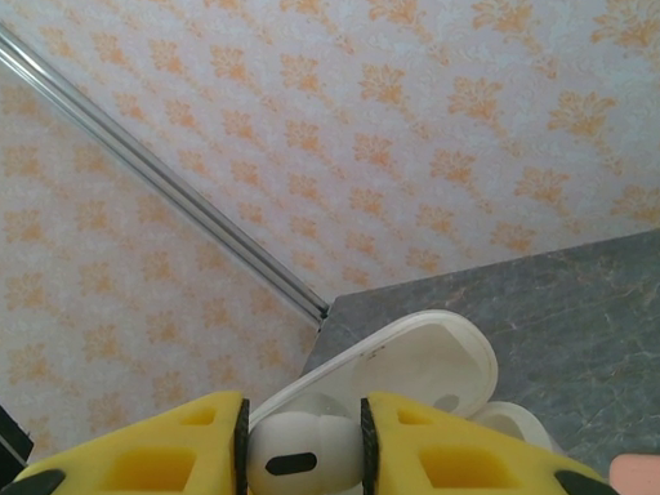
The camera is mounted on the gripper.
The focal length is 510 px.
### what is distance of point (195, 330) to the camera
Answer in centimeters. Return JSON.
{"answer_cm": 81}

### Does point (96, 12) appear closer to the camera than point (36, 98) in this picture? Return JSON.
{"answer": true}

### I need to know if point (280, 424) is closer than 4 centimeters to the camera. Return JSON.
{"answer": false}

### Can you tell if point (491, 112) is more than 100 centimeters away from the camera? Return JSON.
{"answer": false}

### how far is it point (36, 98) to point (491, 112)
Answer in centimeters. Return JSON.
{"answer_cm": 65}

### How far back from the lens is point (13, 295) (centimeters)? Return JSON.
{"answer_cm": 65}

### What distance separates point (272, 438) from the camera (centimeters)? Return JSON.
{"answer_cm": 8}

### Not the pixel distance, the real one: how far is point (195, 330) from point (280, 424) (centimeters)? Return JSON.
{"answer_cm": 76}

